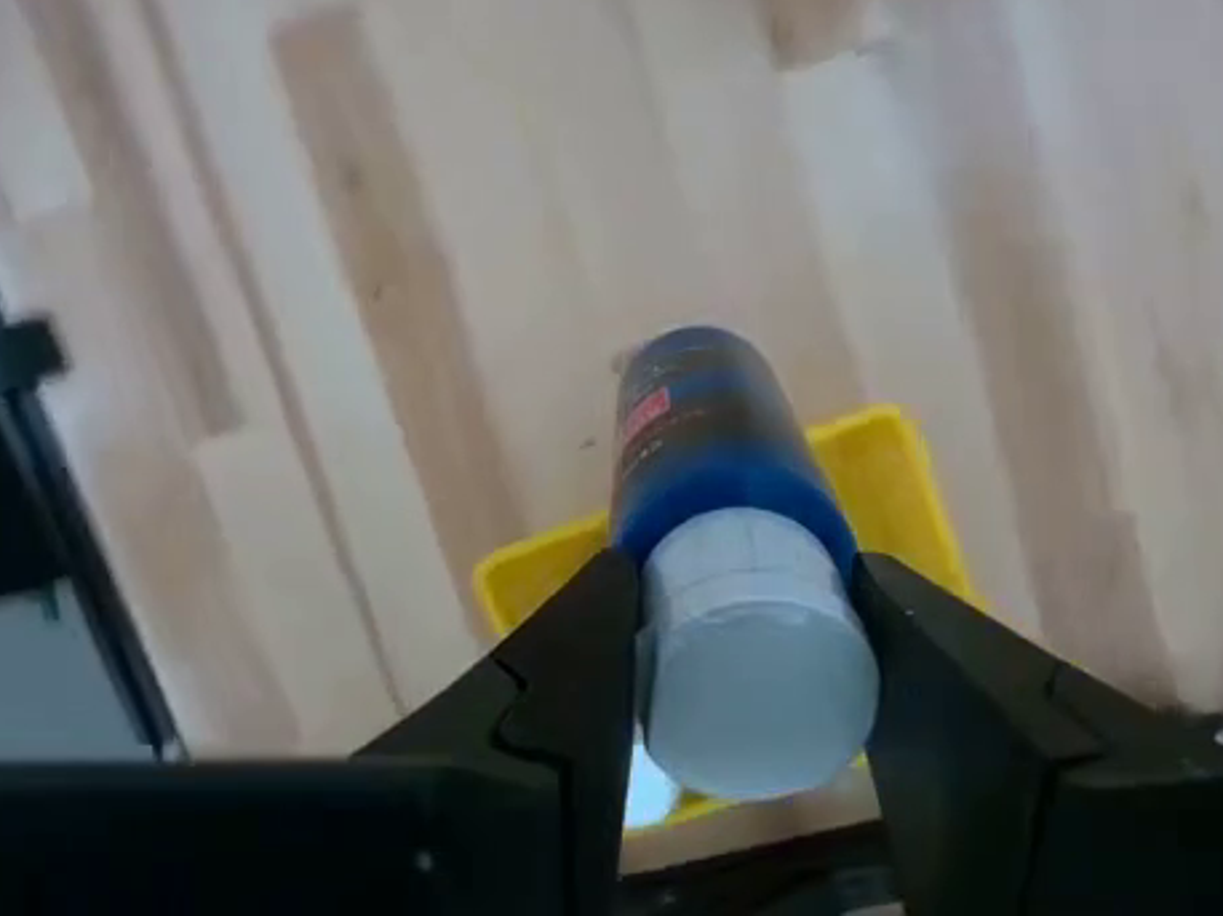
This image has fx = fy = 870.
To grasp the white cap near column 762, row 703, the gripper must open about 23 millimeters.
The camera is separated from the white cap near column 762, row 703 by 89 millimeters.
